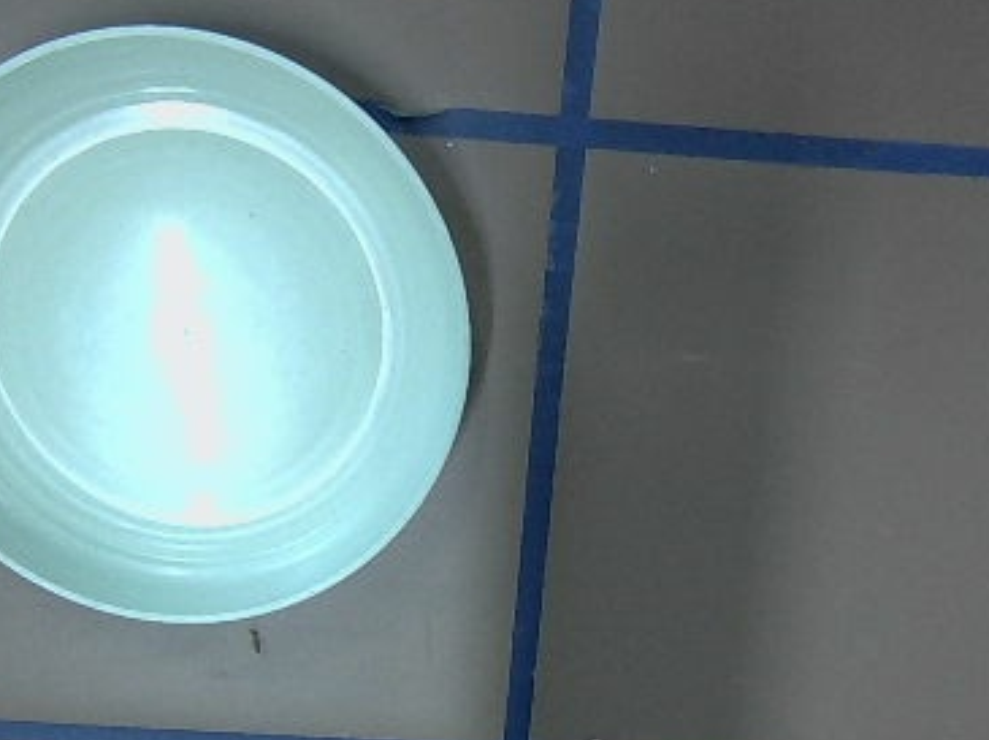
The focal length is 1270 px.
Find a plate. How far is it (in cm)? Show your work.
Position in the image: (172, 313)
Edges: (166, 28), (166, 619)
Size in pixels = 619 − 28 = 591 px
Actual size ≈ 19.5 cm
Depth = focal length × actual size ÷ size in pixels = 1270 × 19.5 ÷ 591 = 41.9 cm
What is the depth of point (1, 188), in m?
0.412
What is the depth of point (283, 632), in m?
0.477
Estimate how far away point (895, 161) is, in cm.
42.9
